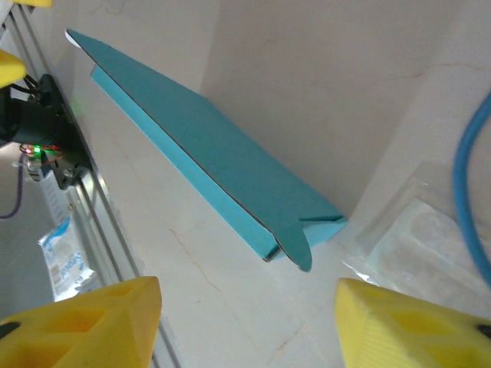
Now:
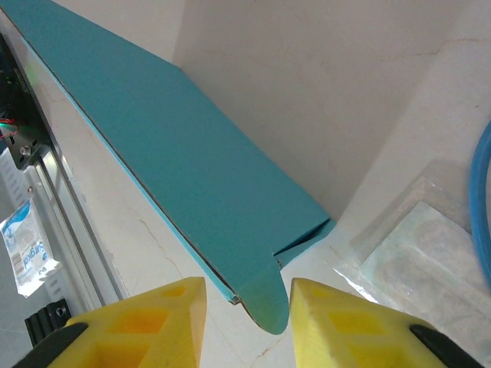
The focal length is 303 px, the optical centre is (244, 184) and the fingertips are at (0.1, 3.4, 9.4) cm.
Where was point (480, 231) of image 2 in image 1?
[465, 220]
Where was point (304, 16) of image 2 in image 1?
[307, 52]
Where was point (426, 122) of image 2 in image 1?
[415, 131]
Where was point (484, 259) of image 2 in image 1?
[471, 244]
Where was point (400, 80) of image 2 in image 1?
[391, 98]
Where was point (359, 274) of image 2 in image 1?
[365, 264]
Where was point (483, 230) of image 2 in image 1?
[468, 218]
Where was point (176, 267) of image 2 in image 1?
[202, 271]
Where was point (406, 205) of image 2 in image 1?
[402, 202]
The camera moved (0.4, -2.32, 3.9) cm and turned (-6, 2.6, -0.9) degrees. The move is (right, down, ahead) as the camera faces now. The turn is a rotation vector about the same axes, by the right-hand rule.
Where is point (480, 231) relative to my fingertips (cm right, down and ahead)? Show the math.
In image 1: (465, 220)
Lens distortion: small
Corrected for the turn = (465, 220) rotated by (6, -2.6, 0.9) degrees = (443, 191)
Parallax in y = 191 - 231 = -40 px
Pixels from centre = 191 - 184 = 7 px
Depth = (focal length * move down - pixels from centre * move ahead) / parallax = (303 * (-2.32) - 7 * 3.9) / (-40) = (-702.96 - 27.3) / (-40) = -730.26 / (-40) = 18.3 cm
Right of the camera: about 14.5 cm
Down from the camera: about 2.9 cm
From the fingertips = (right, down, depth) - fingertips = (14.5, 2.9, 18.3) - (0.1, 3.4, 9.4) = (14.4, -0.5, 8.9) cm
Is that point where the fingertips would close? no
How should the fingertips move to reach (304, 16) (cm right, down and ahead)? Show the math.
In image 1: (307, 52)
Lens distortion: small
Corrected for the turn = (307, 52) rotated by (6, -2.6, 0.9) degrees = (298, 15)
Parallax in x = 298 - 304 = -6 px, too small to triangulate
Estimated depth: about 23.1 cm
Right of the camera = (x - centre x) * depth / focal length = (304 - 244) * 23.1 / 303 = 4.6 cm
Down from the camera = (y - centre y) * depth / focal length = (16 - 184) * 23.1 / 303 = -12.8 cm
From the fingertips = (right, down, depth) - fingertips = (4.6, -12.8, 23.1) - (0.1, 3.4, 9.4) = (4.5, -16.2, 13.7) cm
Is that point where the fingertips would close? no
